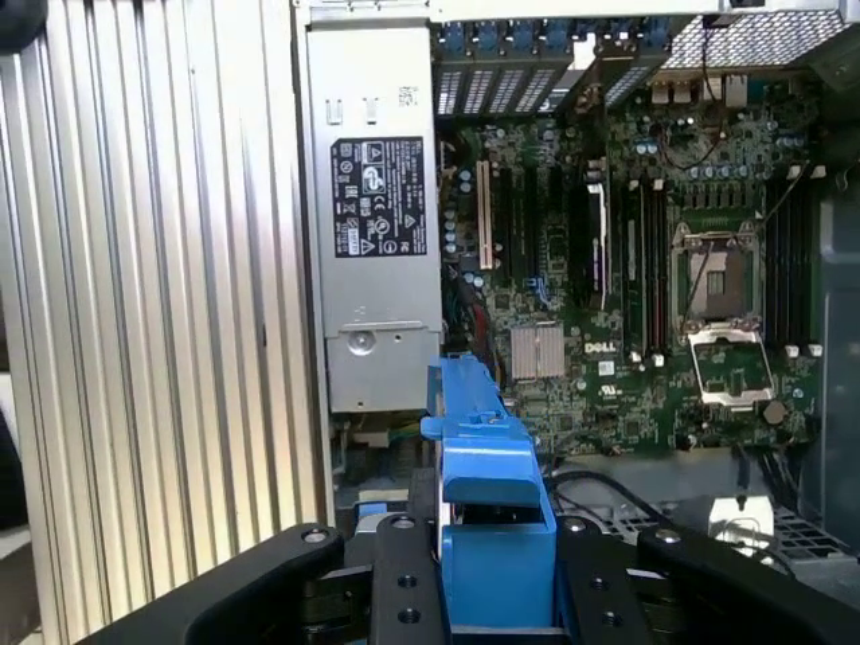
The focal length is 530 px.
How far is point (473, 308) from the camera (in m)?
0.383
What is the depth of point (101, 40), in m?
0.453
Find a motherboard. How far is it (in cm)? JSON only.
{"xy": [632, 261], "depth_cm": 44.4}
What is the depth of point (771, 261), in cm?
45.3
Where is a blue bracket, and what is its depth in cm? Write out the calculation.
Pixel: (497, 565)
Edge pixels: (443, 499), (542, 486)
Size in pixels = sqrt((542 - 443)^2 + (499 - 486)^2) = 100 px
Physical size ≈ 2.0 cm
Distance from the camera = focal length * physical size / size in pixels = 530 * 2.0 / 100 = 10.6 cm
